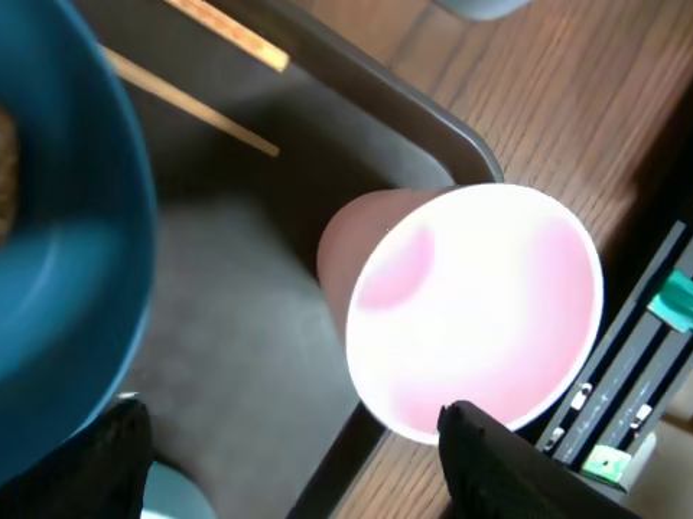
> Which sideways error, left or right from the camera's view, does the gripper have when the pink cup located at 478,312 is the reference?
left
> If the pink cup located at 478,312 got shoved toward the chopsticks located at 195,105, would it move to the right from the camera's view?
no
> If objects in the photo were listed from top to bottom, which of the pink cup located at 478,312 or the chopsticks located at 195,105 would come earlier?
the chopsticks
